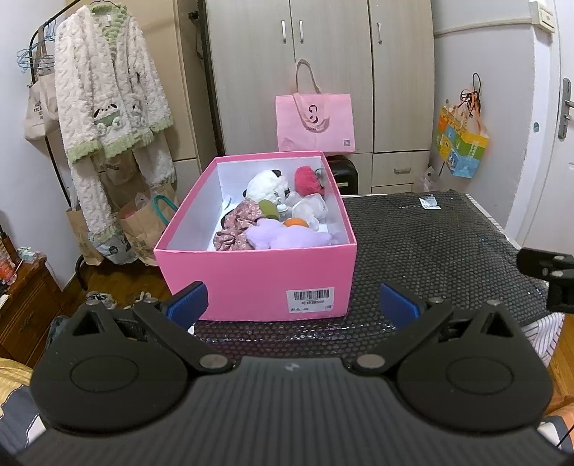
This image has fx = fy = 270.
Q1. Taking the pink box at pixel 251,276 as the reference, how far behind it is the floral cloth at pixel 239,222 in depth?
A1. about 12.9 centimeters

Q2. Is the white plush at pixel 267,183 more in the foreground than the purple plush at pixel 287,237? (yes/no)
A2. no

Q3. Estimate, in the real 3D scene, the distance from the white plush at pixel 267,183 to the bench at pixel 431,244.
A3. about 29.4 centimeters

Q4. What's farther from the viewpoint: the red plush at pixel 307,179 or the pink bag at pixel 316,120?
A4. the pink bag

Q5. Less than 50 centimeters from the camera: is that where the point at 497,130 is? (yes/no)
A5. no

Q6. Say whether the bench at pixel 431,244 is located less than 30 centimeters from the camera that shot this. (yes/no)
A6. no

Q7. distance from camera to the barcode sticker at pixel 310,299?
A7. about 27.8 centimeters

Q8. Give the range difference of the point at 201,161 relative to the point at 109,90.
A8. about 59.0 centimeters

